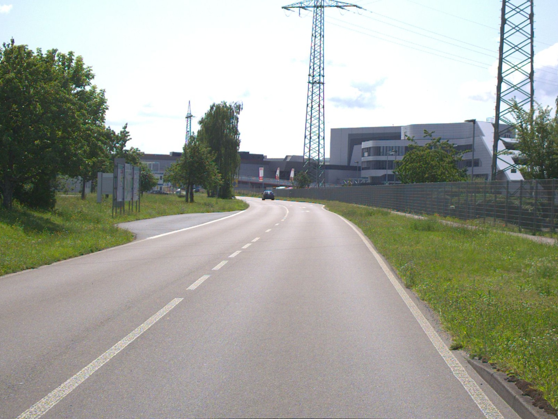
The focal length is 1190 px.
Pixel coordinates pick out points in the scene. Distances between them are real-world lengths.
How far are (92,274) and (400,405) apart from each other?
13220mm

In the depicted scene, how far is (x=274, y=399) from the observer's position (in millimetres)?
8775

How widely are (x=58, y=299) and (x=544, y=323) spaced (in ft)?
22.5

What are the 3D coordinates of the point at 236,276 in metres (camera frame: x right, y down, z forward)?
(-0.73, 1.16, 20.84)

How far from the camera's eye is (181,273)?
2149 cm

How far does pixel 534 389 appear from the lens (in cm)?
858

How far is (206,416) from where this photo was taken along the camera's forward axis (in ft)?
26.9

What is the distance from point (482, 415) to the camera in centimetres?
826

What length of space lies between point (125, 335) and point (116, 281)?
278 inches

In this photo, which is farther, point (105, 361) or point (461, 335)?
point (461, 335)

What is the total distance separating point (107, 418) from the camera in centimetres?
806

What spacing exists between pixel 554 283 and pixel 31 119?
80.9 feet

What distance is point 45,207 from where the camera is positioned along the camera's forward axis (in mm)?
47399

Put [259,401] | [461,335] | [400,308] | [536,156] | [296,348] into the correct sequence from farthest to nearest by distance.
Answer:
[536,156] > [400,308] > [461,335] > [296,348] > [259,401]

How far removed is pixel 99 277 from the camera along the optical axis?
2027cm

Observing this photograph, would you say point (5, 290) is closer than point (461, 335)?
No

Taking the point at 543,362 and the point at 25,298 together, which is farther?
the point at 25,298

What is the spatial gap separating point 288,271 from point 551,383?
1375 cm

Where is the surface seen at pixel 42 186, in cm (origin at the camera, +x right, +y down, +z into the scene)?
(-917, -87, 4643)

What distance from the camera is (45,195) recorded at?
1873 inches

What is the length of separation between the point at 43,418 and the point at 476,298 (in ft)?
31.7

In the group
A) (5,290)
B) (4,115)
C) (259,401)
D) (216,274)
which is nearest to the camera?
(259,401)

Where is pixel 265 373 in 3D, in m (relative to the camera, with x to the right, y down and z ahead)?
(-0.12, 1.37, 10.07)
